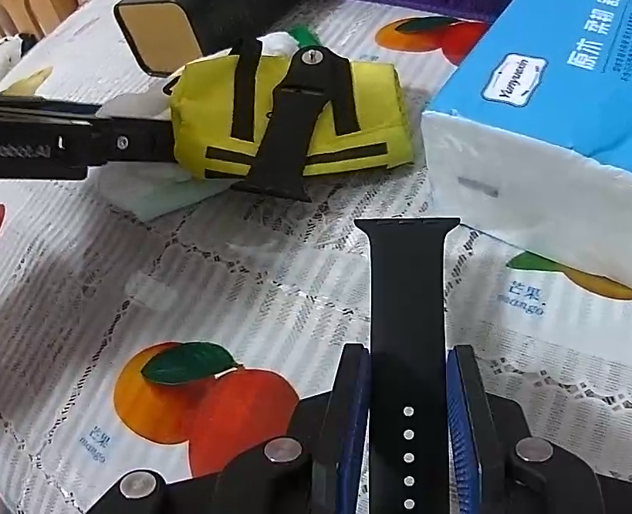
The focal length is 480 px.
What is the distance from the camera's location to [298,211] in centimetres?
20.4

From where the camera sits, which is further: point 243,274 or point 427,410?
point 243,274

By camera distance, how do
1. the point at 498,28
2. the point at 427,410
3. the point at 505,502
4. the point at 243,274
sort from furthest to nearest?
1. the point at 243,274
2. the point at 498,28
3. the point at 427,410
4. the point at 505,502

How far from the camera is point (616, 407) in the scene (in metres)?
0.125

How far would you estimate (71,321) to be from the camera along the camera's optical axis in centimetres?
20.5

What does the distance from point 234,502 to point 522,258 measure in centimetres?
13.8

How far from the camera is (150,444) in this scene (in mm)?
162

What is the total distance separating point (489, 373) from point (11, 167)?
6.81 inches

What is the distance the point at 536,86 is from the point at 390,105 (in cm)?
7.4

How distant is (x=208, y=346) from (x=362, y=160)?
3.82 inches

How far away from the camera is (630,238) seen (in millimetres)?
128

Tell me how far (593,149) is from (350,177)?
0.110 meters

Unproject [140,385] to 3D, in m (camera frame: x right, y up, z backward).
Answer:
(-0.071, -0.051, -0.177)

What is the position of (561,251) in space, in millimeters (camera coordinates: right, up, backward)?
(87, 1, -154)

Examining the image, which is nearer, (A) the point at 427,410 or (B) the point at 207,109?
(A) the point at 427,410

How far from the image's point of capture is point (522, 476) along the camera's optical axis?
0.069 metres

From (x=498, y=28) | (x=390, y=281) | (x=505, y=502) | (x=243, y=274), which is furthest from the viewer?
(x=243, y=274)

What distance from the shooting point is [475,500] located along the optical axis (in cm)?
6.9

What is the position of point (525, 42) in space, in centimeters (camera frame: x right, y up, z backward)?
(7.4, 7.9, -14.9)

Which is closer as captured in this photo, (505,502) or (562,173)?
(505,502)

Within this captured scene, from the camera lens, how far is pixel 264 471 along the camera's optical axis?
0.249 feet

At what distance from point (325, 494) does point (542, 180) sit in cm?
11.3

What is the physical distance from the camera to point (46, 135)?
0.464ft
